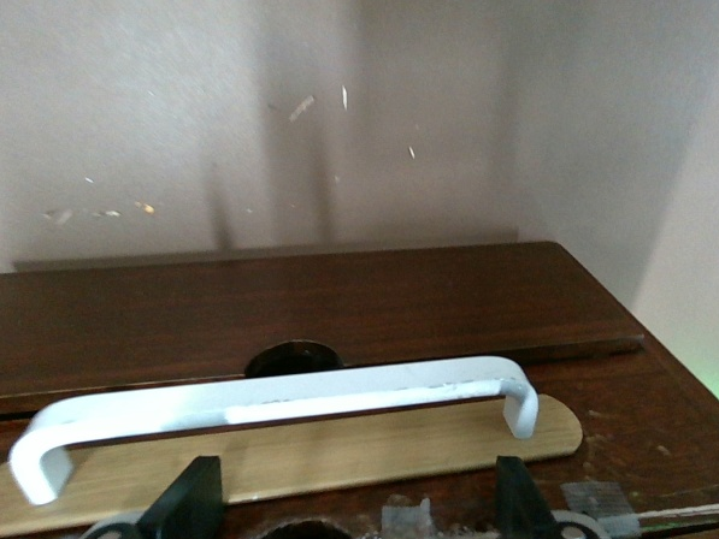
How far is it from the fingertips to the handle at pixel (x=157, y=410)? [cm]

7.0

